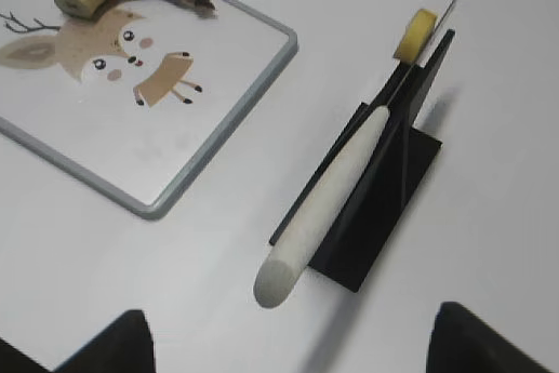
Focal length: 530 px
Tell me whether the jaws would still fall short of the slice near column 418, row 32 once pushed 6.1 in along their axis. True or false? true
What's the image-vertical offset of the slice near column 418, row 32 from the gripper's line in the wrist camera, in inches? up: 2.1
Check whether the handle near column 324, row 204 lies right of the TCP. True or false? true
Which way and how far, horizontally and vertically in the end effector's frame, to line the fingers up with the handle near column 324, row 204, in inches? right: 0.7, down: 0.8
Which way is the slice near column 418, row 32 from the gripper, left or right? right
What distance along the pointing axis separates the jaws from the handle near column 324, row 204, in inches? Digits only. 5.9
